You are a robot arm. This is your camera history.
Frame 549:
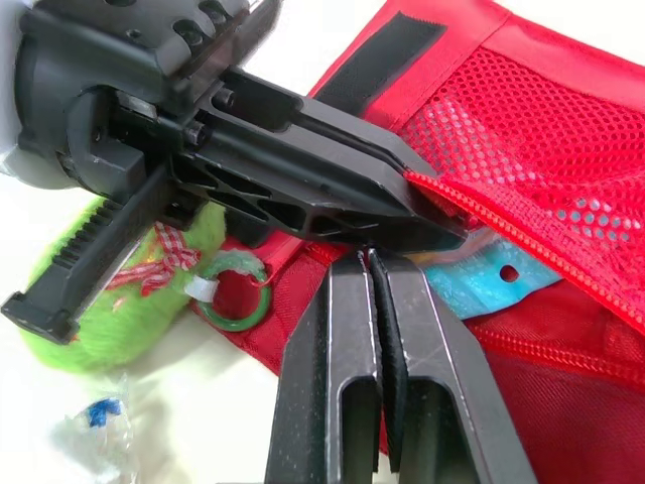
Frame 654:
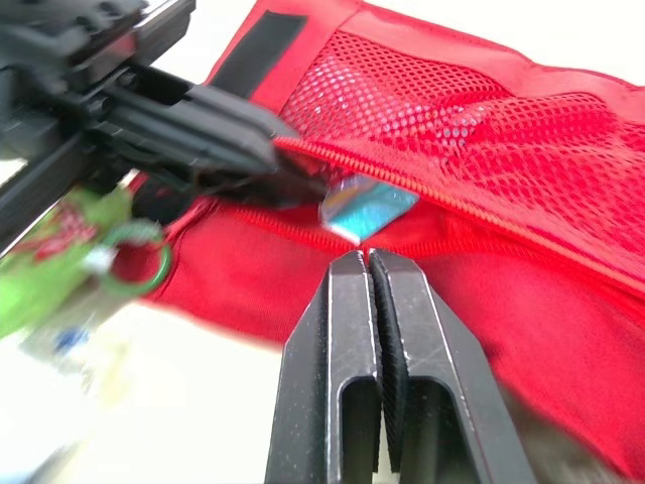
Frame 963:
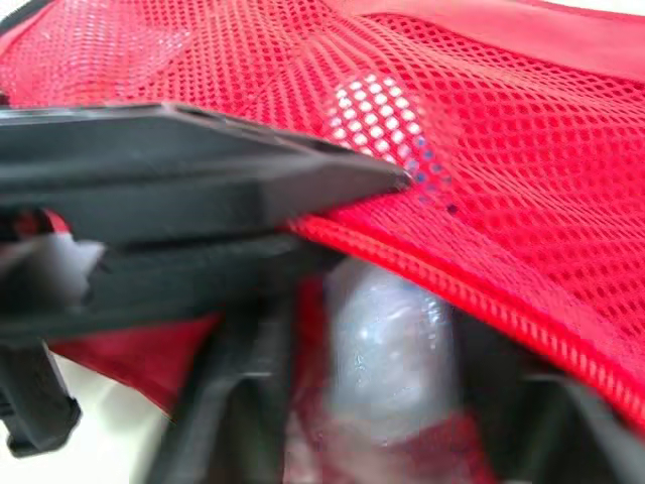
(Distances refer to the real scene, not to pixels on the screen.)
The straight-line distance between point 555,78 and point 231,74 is 4 inches.
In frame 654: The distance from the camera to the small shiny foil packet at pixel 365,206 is 5 inches.
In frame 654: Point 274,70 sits 6 inches from the camera.
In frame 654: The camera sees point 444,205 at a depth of 4 inches.
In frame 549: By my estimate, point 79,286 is 3 inches from the camera.
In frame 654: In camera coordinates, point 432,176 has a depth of 4 inches.
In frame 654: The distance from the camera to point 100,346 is 5 inches.
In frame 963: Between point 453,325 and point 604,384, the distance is 1 inch.
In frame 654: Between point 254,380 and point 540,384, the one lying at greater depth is point 254,380.
